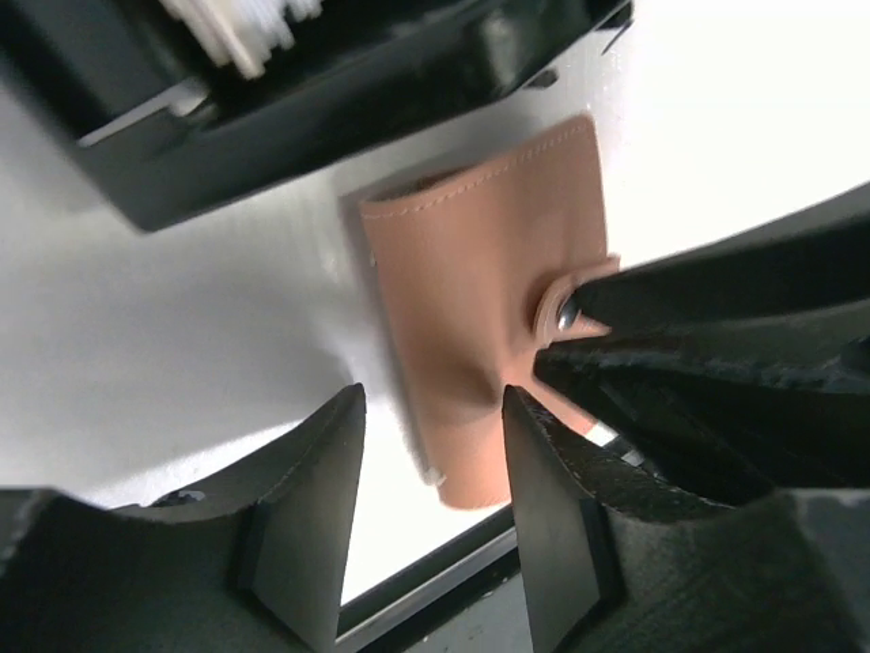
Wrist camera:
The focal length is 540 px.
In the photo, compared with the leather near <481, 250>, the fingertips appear lower.
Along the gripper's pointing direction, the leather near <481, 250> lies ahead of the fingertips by 0.021 meters.
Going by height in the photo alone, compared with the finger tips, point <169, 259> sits higher.
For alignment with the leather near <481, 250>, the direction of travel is right.
